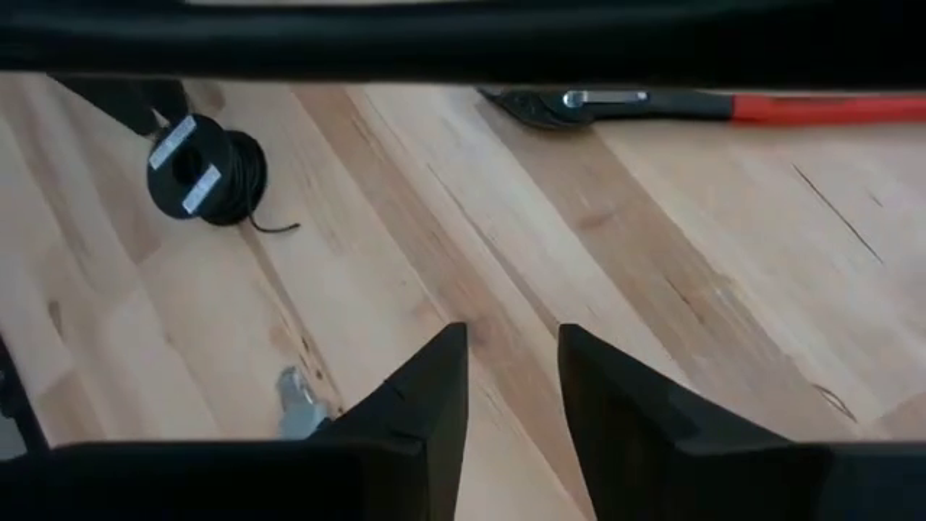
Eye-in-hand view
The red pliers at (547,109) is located 17.7cm from the end effector's fingertips.
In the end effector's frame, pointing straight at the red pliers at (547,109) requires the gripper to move up.
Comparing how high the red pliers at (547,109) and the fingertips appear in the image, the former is higher.
